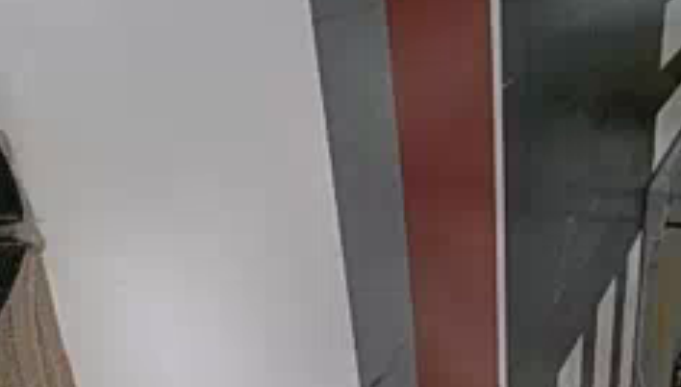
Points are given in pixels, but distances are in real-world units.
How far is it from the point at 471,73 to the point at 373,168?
81.1 cm

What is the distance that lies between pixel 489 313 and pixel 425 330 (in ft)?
2.225

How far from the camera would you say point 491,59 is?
2.814 metres

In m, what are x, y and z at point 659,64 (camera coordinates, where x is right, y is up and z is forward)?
(2.636, 1.069, 5.870)

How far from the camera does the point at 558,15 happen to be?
11.420 feet

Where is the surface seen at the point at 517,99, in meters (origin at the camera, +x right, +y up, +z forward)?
(0.797, 0.428, 3.106)

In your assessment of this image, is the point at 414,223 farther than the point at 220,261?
Yes

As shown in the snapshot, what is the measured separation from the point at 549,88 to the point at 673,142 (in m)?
4.189

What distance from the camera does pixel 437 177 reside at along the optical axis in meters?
2.465

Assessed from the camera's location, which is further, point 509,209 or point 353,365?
point 509,209

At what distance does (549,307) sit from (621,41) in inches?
78.12

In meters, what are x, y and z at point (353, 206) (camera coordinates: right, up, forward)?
(0.031, -0.043, 1.982)

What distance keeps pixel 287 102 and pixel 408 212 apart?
196.1 cm

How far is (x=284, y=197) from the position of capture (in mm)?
364

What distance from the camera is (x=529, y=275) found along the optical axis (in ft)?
11.670

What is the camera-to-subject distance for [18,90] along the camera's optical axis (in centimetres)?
22.1

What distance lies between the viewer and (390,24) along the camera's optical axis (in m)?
2.073

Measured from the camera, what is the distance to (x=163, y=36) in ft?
0.913

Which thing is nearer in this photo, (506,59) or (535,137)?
(506,59)

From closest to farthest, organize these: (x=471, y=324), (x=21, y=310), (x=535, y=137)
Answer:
1. (x=21, y=310)
2. (x=471, y=324)
3. (x=535, y=137)

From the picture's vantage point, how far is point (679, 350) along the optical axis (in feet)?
26.634

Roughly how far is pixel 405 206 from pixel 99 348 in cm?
204.1

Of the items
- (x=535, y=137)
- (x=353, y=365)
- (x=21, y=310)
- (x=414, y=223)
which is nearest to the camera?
(x=21, y=310)
